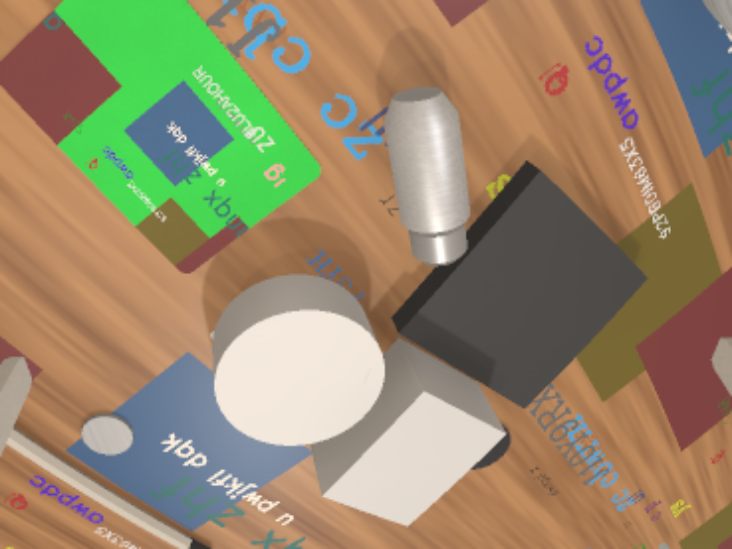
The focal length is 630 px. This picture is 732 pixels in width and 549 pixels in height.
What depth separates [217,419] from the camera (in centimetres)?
22.0

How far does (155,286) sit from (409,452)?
0.10 m

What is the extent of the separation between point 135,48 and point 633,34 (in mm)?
154

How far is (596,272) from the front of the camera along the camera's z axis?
0.705 feet

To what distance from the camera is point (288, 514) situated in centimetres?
25.4

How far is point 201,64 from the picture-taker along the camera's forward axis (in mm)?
160

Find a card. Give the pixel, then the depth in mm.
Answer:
(157, 111), 163 mm

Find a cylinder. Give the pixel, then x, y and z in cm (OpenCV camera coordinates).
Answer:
(296, 361), at (-2.1, 2.6, 18.8)

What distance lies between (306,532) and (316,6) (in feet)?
0.70

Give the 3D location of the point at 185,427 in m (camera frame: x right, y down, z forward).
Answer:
(-0.066, 0.056, 0.219)

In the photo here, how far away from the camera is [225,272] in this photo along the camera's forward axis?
0.19 meters

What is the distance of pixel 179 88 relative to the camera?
0.16m

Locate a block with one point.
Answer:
[409, 439]

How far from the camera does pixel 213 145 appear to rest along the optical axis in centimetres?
17.2

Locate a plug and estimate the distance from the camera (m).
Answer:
[429,173], 0.170 m

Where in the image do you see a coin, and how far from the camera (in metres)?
(108, 433), 0.210 metres

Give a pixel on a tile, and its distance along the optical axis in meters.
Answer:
[522, 290], 0.211 meters

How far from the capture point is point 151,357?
0.20 metres

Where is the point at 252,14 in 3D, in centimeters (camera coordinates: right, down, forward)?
(-2.9, -7.0, 15.8)
